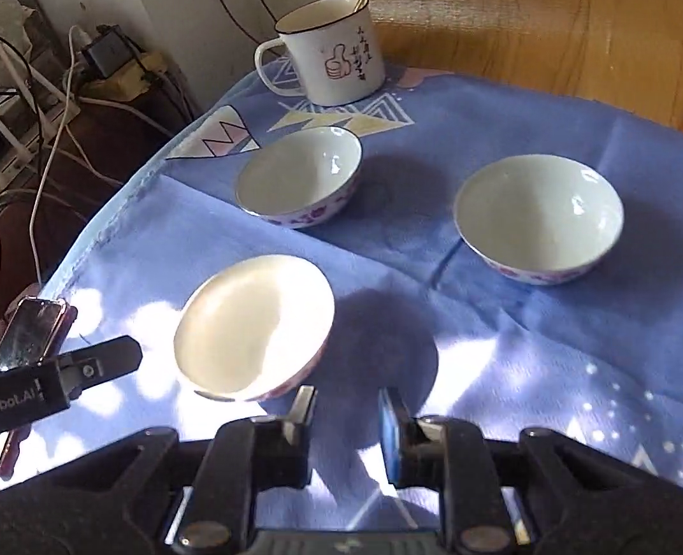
Operator: what depth is the surface at [558, 202] at
[A] 25 centimetres
[B] 11 centimetres
[C] 17 centimetres
Robot: A
Operator: what depth is the surface at [277, 12] at
[A] 113 centimetres
[B] 57 centimetres
Robot: B
Operator: what depth is the surface at [274, 174] at
[A] 57 centimetres
[B] 33 centimetres
Robot: B
Operator: what depth is the surface at [60, 88] at
[A] 81 centimetres
[B] 55 centimetres
Robot: B
